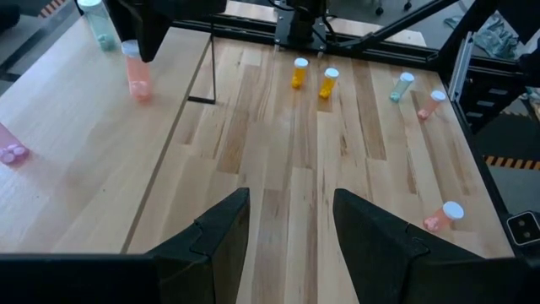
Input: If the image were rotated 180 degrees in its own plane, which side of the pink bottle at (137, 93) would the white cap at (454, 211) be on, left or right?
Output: Left.
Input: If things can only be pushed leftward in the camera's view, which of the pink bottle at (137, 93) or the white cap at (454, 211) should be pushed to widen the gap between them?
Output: The pink bottle.
